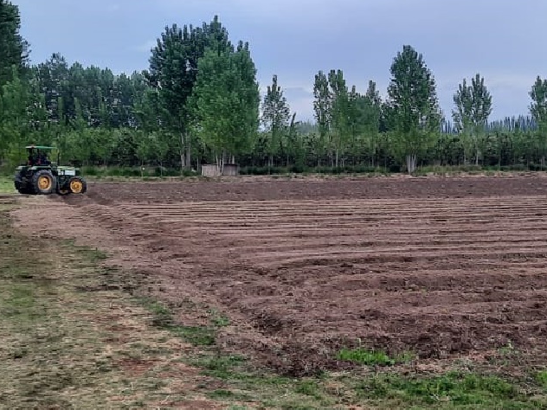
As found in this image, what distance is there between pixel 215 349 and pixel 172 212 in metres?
16.9

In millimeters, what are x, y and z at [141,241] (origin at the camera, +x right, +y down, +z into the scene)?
(-3164, 880, 17066)

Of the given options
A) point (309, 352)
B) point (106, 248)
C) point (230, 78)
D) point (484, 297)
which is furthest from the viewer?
point (230, 78)

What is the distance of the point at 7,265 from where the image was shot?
13497 millimetres

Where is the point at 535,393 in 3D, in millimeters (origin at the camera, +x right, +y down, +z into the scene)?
(2349, 1697, 6387)

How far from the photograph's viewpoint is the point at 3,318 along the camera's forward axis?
932cm

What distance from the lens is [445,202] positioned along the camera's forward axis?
27.8 metres

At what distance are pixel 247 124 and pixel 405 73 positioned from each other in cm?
1987

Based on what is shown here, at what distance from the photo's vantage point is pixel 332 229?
18482 millimetres

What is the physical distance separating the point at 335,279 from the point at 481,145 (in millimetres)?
65778

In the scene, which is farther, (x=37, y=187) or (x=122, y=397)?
(x=37, y=187)

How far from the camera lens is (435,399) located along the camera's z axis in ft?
20.5

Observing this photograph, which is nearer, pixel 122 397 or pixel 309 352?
pixel 122 397

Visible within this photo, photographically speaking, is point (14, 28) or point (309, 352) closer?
point (309, 352)

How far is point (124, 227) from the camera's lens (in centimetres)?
2005

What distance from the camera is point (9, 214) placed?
23682 mm

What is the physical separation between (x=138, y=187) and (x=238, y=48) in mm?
26706

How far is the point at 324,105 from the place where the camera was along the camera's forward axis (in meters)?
73.2

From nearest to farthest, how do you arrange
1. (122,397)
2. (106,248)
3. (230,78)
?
(122,397) < (106,248) < (230,78)

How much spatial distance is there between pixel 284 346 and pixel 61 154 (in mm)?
55020

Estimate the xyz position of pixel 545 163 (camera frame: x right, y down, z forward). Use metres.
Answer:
(28.21, -4.36, 73.78)

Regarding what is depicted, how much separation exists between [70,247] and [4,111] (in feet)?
122

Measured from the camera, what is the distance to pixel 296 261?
43.2 ft
